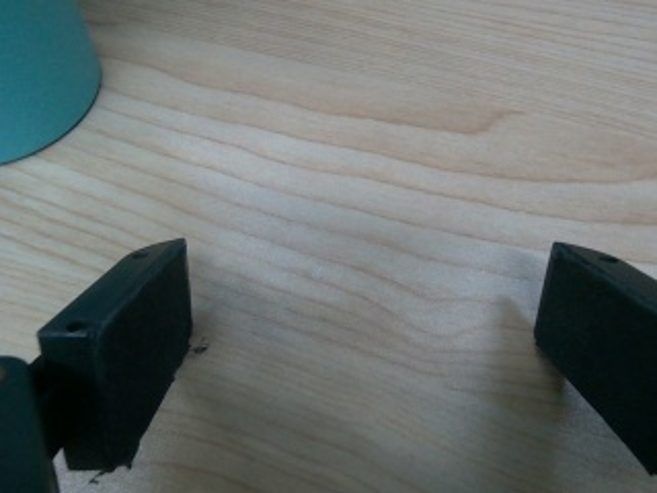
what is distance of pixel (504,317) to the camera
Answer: Its depth is about 10.5 cm.
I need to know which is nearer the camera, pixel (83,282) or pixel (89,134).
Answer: Pixel (83,282) sits closer.
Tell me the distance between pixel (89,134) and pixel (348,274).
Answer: About 8.7 cm, straight-line.
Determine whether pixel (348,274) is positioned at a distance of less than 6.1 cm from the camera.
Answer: No
